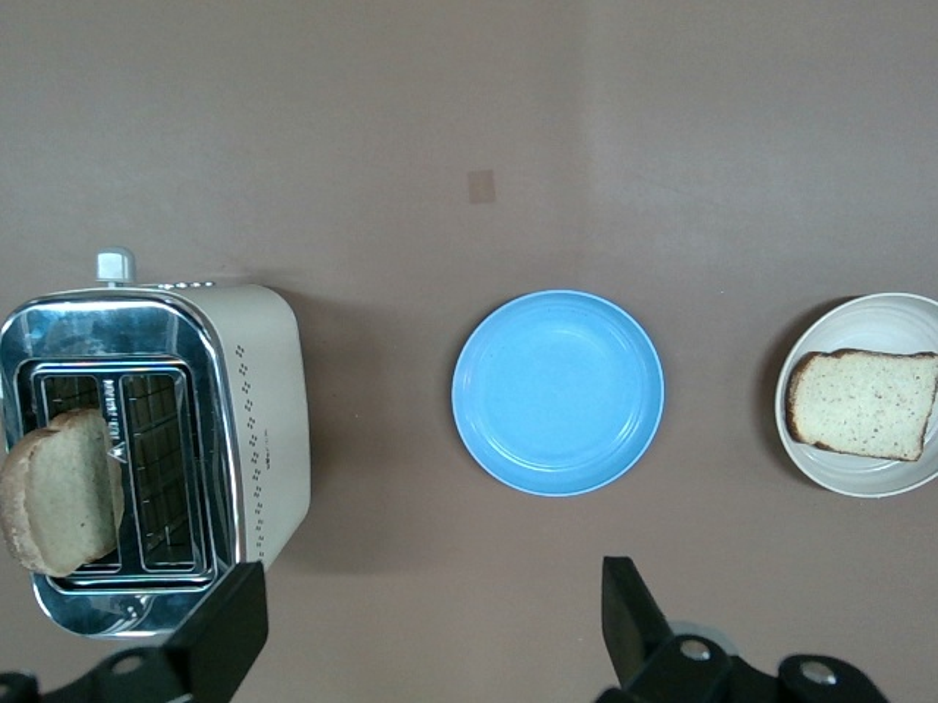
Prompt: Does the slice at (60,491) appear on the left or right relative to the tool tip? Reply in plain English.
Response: To line up with the slice at (60,491), the gripper must shift left.

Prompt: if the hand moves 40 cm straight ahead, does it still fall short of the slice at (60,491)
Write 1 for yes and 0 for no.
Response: 0

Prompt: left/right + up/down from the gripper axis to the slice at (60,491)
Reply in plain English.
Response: To center the slice at (60,491) on the tool axis, the gripper moves 25.7 cm left and 4.2 cm down.

